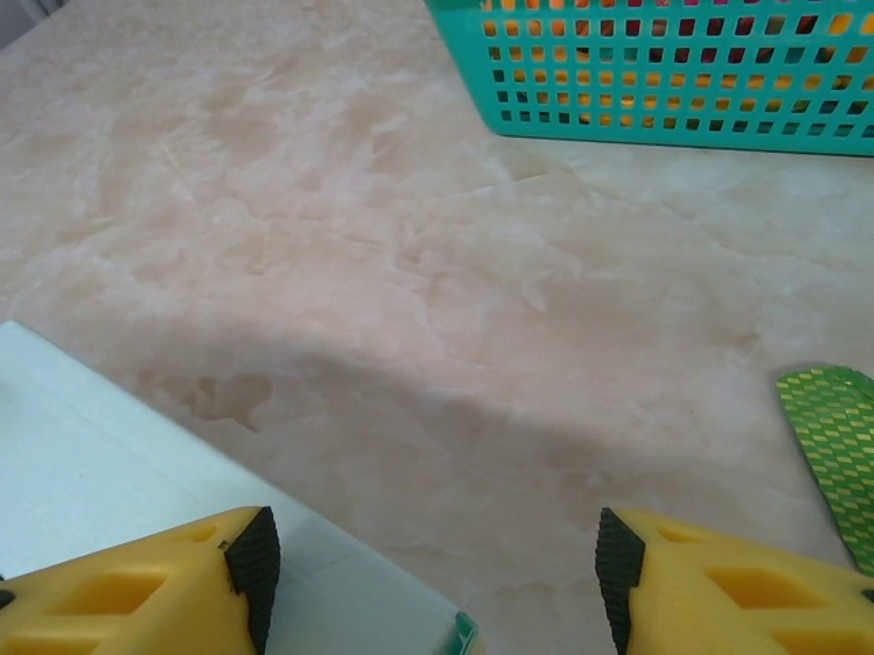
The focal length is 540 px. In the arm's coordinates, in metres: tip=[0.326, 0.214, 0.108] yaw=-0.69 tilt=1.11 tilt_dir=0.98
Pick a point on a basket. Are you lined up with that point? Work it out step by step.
Basket: pixel (656, 83)
Where the gripper would land if lowered straight down: (501, 628)
Gap right in the image ≈ 0.095 m
Gap up in the image ≈ 0.213 m
Image right, in the arm's axes = (cos(yaw), sin(yaw)) = (cos(-0.69), sin(-0.69)) = (0.771, -0.637)
Image up, in the arm's axes = (-sin(yaw), cos(yaw)) = (0.637, 0.771)
Move = gap right × image right + gap up × image up = 0.095 × (0.771, -0.637) + 0.213 × (0.637, 0.771) = (0.209, 0.104) m
Target = tip + move = (0.326, 0.214) + (0.209, 0.104) = (0.535, 0.318) m
Length of the move = √(0.209² + 0.104²) = 0.233 m
Lined up (within 0.02 m)? 0.233 ≥ 0.02, so no
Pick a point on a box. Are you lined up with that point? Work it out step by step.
Box: pixel (123, 478)
Where the gripper would land if lowered straight down: (501, 628)
Gap right in the image ≈ -0.067 m
Gap up in the image ≈ 0.015 m
Image right, in the arm's axes = (cos(yaw), sin(yaw)) = (cos(-0.69), sin(-0.69)) = (0.771, -0.637)
Image up, in the arm's axes = (-sin(yaw), cos(yaw)) = (0.637, 0.771)
Move = gap right × image right + gap up × image up = -0.067 × (0.771, -0.637) + 0.015 × (0.637, 0.771) = (-0.042, 0.054) m
Target = tip + move = (0.326, 0.214) + (-0.042, 0.054) = (0.284, 0.268) m
Length of the move = √((-0.042)² + 0.054²) = 0.068 m
Lined up (within 0.02 m)? 0.068 ≥ 0.02, so no
